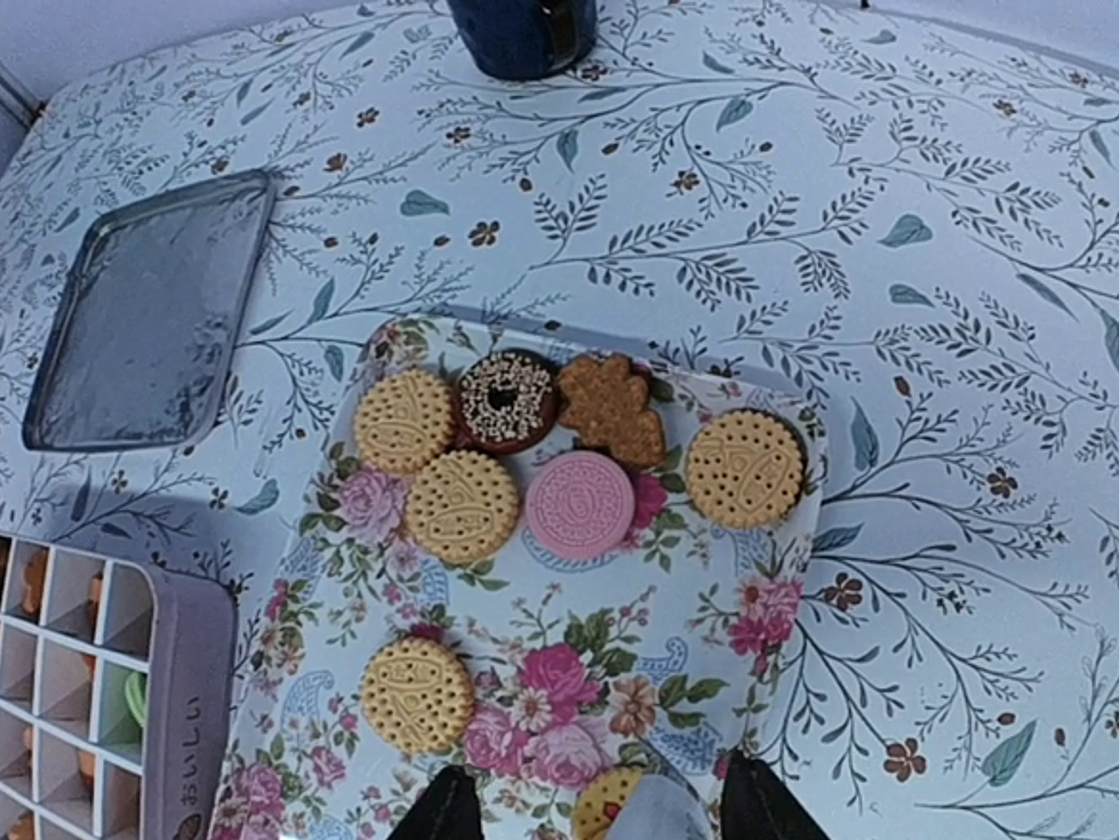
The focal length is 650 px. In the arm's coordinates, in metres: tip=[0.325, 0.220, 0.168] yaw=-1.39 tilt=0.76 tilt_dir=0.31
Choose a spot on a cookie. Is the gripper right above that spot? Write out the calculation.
Cookie: at (418, 695)
Going straight down, the gripper lands at: (652, 712)
Error right in the picture ≈ -0.090 m
Error up in the picture ≈ 0.006 m
Picture right, in the arm's axes = (cos(yaw), sin(yaw)) = (cos(-1.39), sin(-1.39)) = (0.180, -0.984)
Picture up, in the arm's axes = (-sin(yaw), cos(yaw)) = (0.984, 0.180)
Move = error right × picture right + error up × picture up = -0.090 × (0.180, -0.984) + 0.006 × (0.984, 0.180) = (-0.010, 0.090) m
Target = tip + move = (0.325, 0.220) + (-0.010, 0.090) = (0.315, 0.310) m
Distance to move = √((-0.010)² + 0.090²) = 0.091 m
Lined up (within 0.02 m)? 0.091 ≥ 0.02, so no
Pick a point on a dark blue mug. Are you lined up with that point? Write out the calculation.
Dark blue mug: at (520, 39)
Going straight down, the gripper lands at: (652, 712)
Error right in the picture ≈ -0.051 m
Error up in the picture ≈ 0.343 m
Picture right, in the arm's axes = (cos(yaw), sin(yaw)) = (cos(-1.39), sin(-1.39)) = (0.180, -0.984)
Picture up, in the arm's axes = (-sin(yaw), cos(yaw)) = (0.984, 0.180)
Move = error right × picture right + error up × picture up = -0.051 × (0.180, -0.984) + 0.343 × (0.984, 0.180) = (0.328, 0.112) m
Target = tip + move = (0.325, 0.220) + (0.328, 0.112) = (0.653, 0.332) m
Distance to move = √(0.328² + 0.112²) = 0.347 m
Lined up (within 0.02 m)? 0.347 ≥ 0.02, so no
